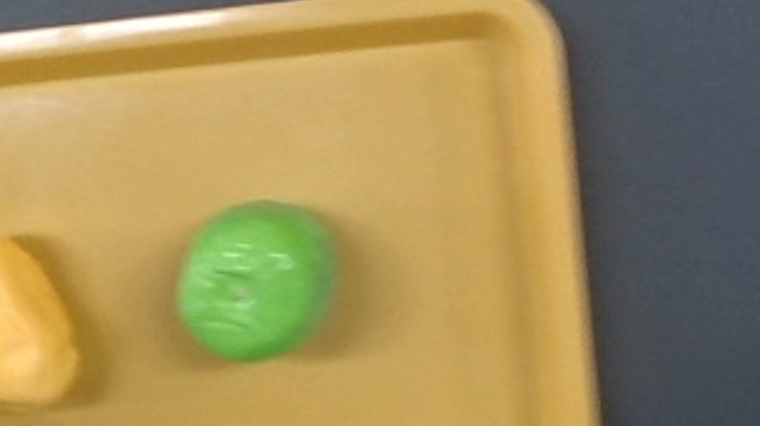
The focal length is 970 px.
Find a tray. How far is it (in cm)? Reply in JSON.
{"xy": [517, 277], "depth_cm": 47.4}
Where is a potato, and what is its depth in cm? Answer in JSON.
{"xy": [3, 320], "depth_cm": 44.8}
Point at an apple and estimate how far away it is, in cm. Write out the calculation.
Position in the image: (257, 282)
Opposite edges: (178, 281), (335, 281)
Size in pixels = 335 - 178 = 157 px
Physical size ≈ 7.1 cm
Depth = focal length * physical size / size in pixels = 970 * 7.1 / 157 = 43.9 cm
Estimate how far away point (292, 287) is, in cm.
42.7
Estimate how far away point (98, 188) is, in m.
0.492
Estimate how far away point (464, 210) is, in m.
0.477
